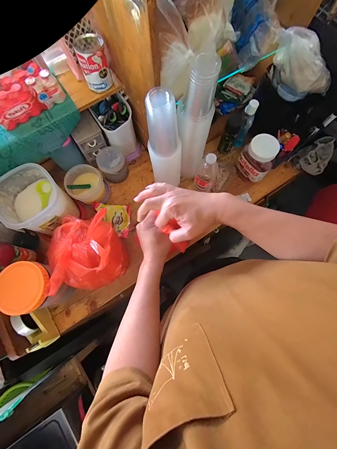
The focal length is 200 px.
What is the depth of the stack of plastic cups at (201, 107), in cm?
55.9
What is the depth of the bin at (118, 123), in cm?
70.2
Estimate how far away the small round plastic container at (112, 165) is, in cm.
70.7
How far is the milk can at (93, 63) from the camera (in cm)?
54.9
